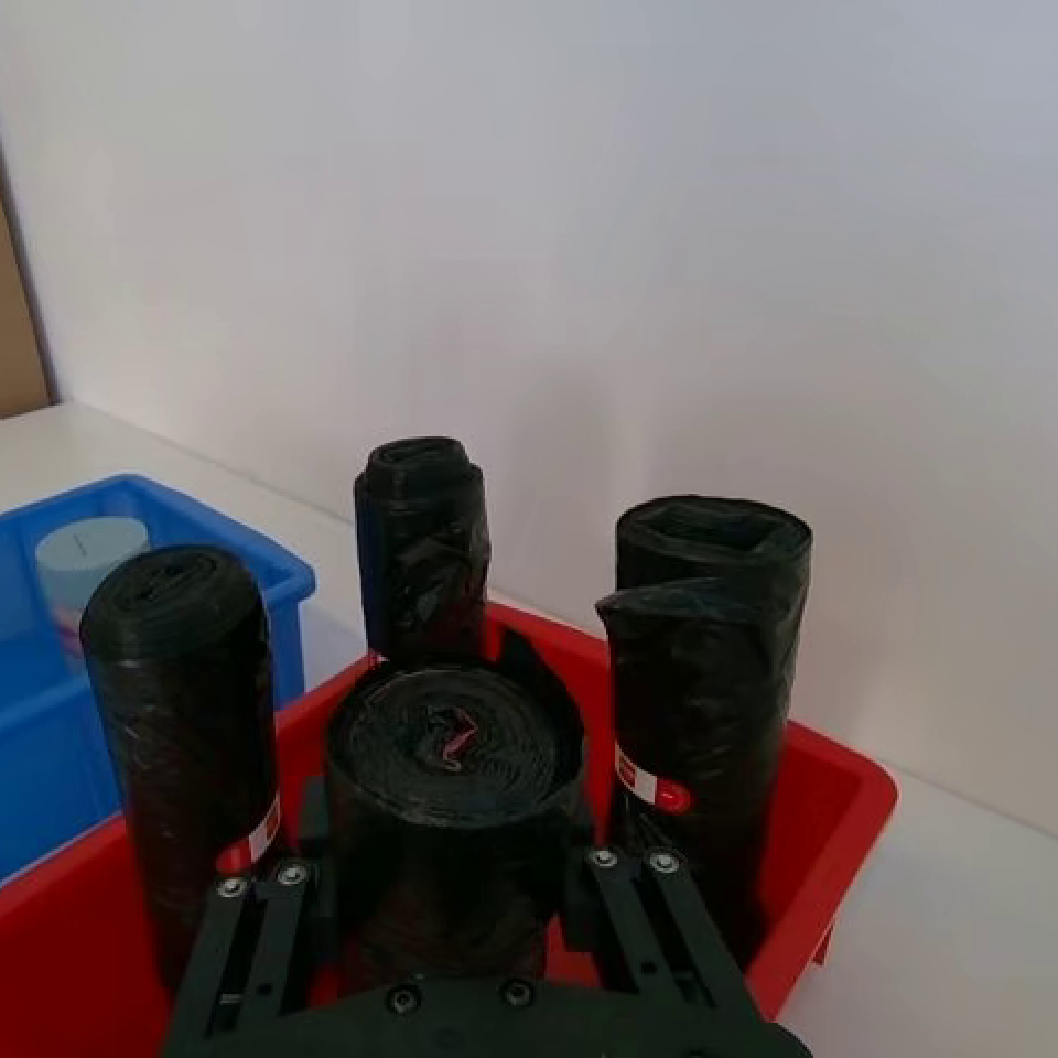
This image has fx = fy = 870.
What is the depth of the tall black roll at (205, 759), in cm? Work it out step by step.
True span ≈ 3.7 cm
Opposite edges: (119, 780), (271, 744)
Apparent span = √((271 − 119)² + (780 − 744)²) = 156 px
Distance = focal length × true span ÷ apparent span = 870 × 3.7 ÷ 156 = 20.6 cm
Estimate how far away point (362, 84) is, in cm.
44.1
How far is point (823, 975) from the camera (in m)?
0.284
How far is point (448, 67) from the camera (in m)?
0.401
